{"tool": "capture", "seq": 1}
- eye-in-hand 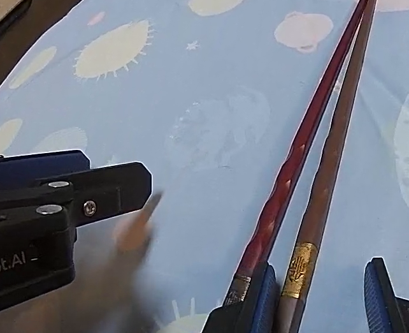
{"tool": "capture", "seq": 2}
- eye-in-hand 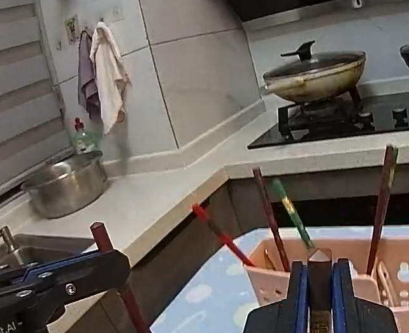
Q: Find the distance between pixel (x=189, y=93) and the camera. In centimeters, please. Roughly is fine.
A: 118 cm
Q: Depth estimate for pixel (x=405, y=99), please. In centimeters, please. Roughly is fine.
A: 111 cm
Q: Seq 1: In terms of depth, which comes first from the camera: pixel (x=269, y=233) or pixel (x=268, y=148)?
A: pixel (x=269, y=233)
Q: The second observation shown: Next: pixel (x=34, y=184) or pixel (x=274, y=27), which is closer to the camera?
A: pixel (x=34, y=184)
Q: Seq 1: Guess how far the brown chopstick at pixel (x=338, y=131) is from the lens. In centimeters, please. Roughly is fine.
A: 16 cm
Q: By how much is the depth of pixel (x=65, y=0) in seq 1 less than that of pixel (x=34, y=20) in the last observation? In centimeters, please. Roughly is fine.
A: 70 cm
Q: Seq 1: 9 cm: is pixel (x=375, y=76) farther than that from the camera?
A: yep
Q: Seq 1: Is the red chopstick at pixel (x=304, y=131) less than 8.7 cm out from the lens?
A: nope
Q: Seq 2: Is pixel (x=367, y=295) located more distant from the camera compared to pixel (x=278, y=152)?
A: nope
